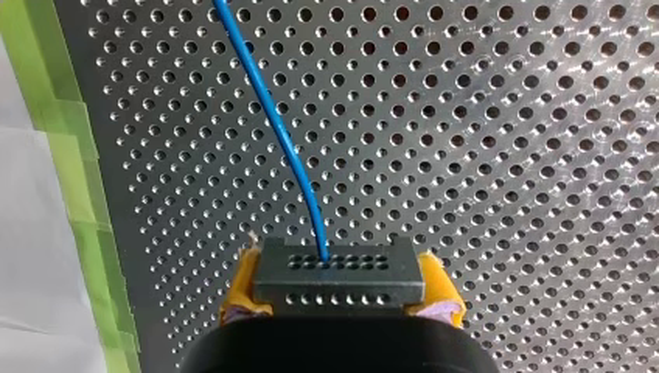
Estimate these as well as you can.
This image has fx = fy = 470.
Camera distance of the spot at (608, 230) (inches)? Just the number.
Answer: 12.9
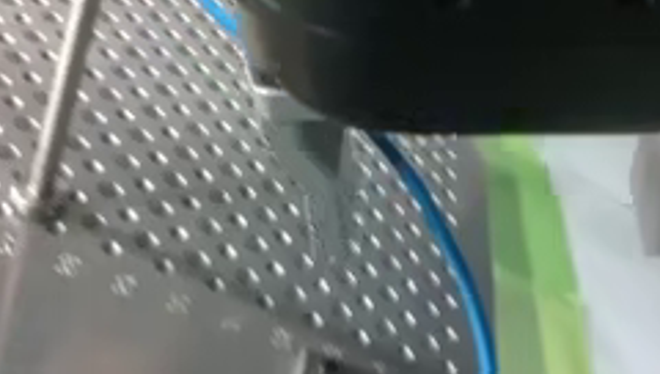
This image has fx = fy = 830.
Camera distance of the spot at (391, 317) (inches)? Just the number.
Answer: 13.8
